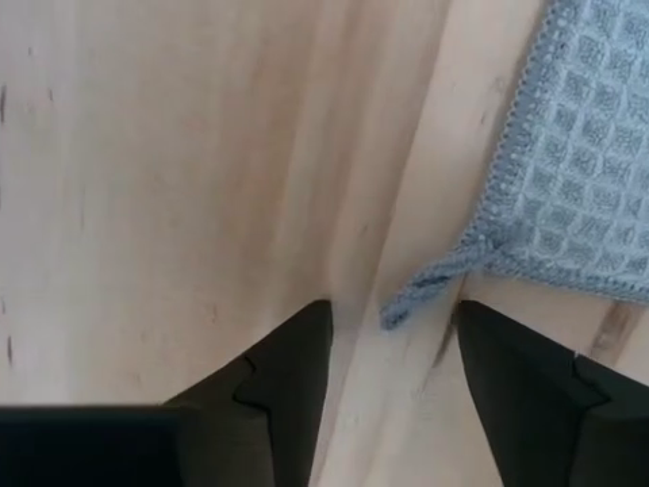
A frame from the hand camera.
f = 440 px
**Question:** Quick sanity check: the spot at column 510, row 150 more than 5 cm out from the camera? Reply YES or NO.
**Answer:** YES

